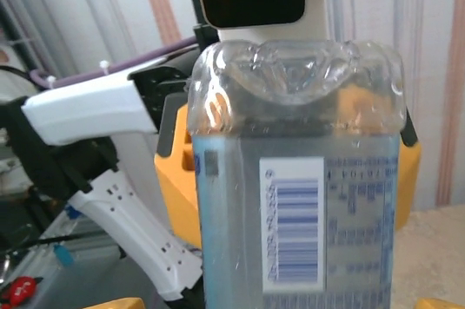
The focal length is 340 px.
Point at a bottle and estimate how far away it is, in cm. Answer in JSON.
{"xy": [296, 121], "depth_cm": 7.4}
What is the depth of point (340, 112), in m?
0.07
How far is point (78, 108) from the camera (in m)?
0.33
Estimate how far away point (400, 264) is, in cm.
64.7
